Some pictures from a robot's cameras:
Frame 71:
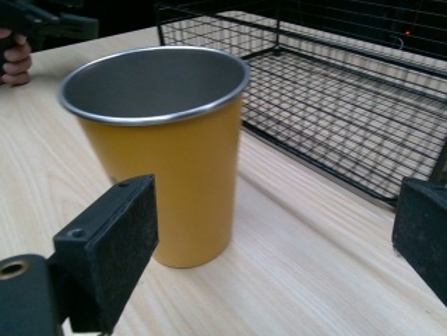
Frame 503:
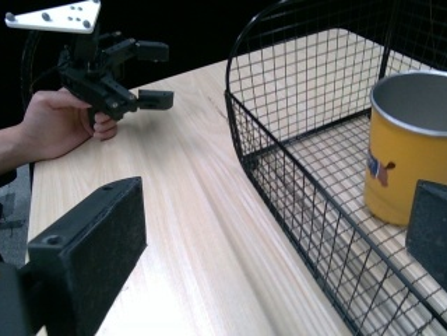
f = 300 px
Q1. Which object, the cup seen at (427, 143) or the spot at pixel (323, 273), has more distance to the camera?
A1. the spot at pixel (323, 273)

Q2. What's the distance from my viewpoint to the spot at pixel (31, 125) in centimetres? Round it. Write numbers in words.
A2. thirty-eight centimetres

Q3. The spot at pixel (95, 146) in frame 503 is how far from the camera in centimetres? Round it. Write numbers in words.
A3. forty-four centimetres

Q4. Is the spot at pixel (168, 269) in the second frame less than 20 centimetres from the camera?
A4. no

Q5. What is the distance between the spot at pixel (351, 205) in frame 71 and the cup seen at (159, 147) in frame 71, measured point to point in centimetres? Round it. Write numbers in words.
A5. sixteen centimetres

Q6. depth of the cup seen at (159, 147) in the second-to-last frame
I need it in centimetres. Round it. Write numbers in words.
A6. twelve centimetres

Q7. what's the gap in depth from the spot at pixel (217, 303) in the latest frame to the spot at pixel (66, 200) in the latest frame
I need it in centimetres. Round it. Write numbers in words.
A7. twelve centimetres

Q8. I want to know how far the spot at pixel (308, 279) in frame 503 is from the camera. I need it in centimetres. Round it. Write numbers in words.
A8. twenty-five centimetres

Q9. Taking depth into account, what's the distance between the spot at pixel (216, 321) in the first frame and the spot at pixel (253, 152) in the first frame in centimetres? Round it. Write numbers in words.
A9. sixteen centimetres

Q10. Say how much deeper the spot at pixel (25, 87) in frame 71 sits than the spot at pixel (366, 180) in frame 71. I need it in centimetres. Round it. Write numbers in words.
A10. eighteen centimetres

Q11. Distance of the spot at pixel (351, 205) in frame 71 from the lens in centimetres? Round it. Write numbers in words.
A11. twenty-two centimetres

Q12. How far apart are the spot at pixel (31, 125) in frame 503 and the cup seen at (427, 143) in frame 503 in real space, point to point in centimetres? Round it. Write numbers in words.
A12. forty-two centimetres

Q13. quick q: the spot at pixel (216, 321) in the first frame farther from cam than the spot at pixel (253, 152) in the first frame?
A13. no

